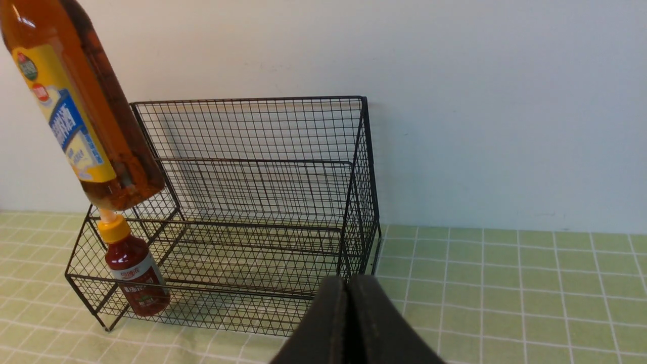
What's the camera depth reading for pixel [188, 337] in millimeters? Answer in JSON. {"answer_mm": 629}
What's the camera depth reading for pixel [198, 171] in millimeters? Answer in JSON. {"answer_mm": 771}
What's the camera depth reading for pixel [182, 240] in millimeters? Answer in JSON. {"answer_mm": 795}
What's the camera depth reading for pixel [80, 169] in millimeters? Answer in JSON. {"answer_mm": 459}
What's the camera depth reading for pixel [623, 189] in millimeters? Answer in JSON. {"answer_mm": 603}
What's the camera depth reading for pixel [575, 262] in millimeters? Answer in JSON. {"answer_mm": 612}
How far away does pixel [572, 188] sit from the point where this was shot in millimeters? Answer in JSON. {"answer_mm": 620}
